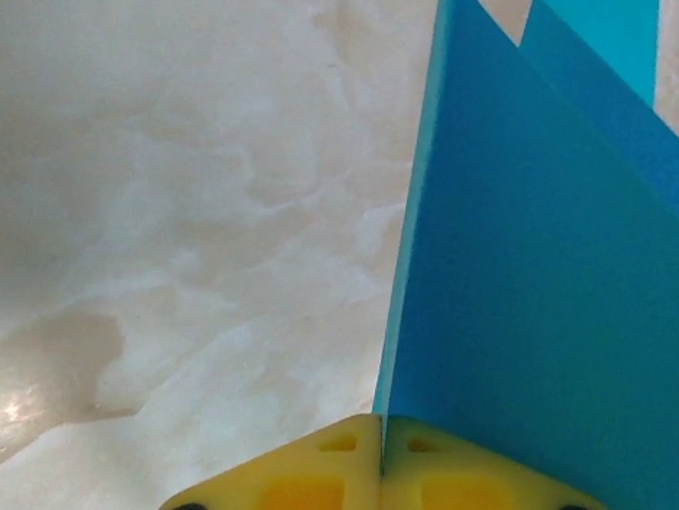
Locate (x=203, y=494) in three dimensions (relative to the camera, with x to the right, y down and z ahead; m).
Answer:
(-0.016, 0.028, 0.069)

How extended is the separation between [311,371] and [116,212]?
0.076 m

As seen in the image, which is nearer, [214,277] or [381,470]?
[381,470]

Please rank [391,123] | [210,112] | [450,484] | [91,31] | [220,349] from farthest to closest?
[391,123] → [220,349] → [210,112] → [91,31] → [450,484]

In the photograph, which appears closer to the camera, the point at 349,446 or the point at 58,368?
the point at 349,446

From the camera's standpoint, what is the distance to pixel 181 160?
0.118m

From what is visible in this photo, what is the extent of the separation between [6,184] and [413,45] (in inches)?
4.24

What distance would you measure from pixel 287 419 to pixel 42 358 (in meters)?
0.073

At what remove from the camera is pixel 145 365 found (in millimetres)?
126

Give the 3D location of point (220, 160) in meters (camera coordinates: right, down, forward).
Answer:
(-0.025, -0.021, 0.125)

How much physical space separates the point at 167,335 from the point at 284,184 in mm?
44

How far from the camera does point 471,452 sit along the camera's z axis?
0.254 ft

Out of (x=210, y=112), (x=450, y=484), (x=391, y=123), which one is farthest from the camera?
(x=391, y=123)

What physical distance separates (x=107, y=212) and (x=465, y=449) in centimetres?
7.8

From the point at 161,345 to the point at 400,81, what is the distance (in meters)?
0.093

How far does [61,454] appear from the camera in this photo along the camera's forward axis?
0.118m

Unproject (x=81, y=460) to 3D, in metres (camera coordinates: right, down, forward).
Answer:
(-0.053, 0.042, 0.122)

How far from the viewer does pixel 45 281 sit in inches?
4.19

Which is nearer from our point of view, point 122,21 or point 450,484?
point 450,484

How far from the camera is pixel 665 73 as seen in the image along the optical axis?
1.028 feet

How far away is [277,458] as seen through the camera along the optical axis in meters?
0.077

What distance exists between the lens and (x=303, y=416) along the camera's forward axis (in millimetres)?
169

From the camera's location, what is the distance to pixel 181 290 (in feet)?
0.417
